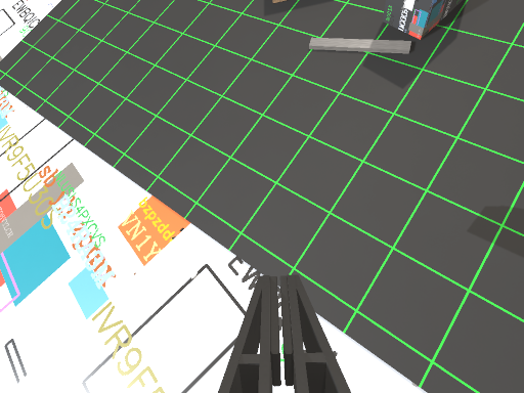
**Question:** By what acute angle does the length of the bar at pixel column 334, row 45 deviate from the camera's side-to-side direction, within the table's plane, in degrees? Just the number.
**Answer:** 17

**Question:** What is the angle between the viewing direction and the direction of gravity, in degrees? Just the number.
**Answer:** 25

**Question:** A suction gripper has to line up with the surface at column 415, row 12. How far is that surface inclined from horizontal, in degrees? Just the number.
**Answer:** 90

